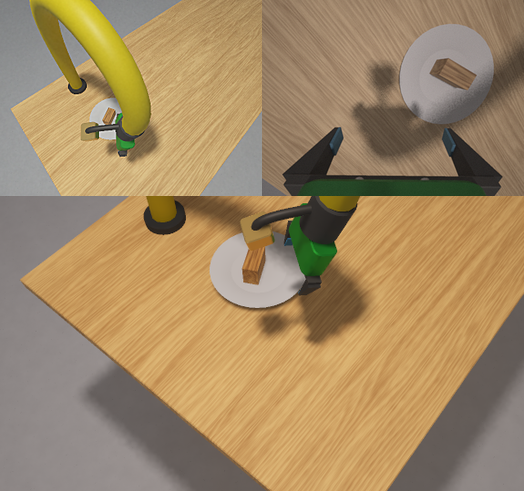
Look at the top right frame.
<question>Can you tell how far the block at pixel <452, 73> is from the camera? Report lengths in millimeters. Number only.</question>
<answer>223</answer>
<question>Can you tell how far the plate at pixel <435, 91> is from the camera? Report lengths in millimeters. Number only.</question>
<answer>274</answer>
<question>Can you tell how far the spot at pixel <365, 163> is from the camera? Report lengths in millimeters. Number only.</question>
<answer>297</answer>
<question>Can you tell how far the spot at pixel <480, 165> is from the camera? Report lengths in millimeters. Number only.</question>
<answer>80</answer>
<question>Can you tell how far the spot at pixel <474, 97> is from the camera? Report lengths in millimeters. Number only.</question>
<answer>279</answer>
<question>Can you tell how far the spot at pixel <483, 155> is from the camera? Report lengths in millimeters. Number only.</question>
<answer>334</answer>
